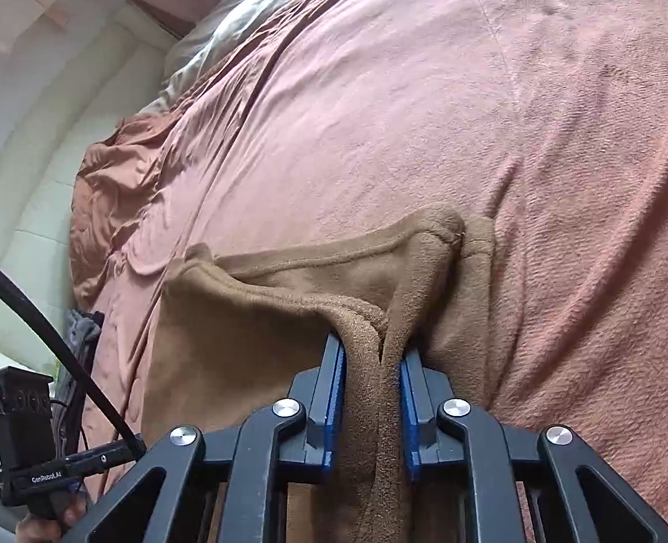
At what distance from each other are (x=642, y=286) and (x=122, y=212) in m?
0.988

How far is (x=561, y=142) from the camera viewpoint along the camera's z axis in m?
0.151

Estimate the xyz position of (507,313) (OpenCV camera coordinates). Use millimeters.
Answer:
(74, 19, 137)

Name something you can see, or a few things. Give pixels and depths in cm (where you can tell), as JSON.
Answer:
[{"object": "white padded wall", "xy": [70, 97]}, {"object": "blanket", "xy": [596, 159], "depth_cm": 13.5}, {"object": "tan garment", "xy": [275, 315]}]

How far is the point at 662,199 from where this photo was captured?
0.103 m

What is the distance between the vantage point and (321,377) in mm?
115

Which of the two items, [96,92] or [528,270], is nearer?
[528,270]

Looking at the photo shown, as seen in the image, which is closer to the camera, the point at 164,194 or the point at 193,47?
the point at 164,194

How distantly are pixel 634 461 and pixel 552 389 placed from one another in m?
0.048

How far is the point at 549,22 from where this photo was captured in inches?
7.36

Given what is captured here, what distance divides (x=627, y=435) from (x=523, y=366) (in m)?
0.054

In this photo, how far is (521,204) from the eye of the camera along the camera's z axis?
0.155 m

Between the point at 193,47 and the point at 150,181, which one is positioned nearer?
the point at 150,181

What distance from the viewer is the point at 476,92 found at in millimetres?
212

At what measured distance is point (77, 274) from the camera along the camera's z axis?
2.791 feet

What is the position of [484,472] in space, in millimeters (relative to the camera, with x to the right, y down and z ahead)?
(33, 47, 66)

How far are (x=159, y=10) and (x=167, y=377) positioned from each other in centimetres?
182.5

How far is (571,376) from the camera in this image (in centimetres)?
10.8
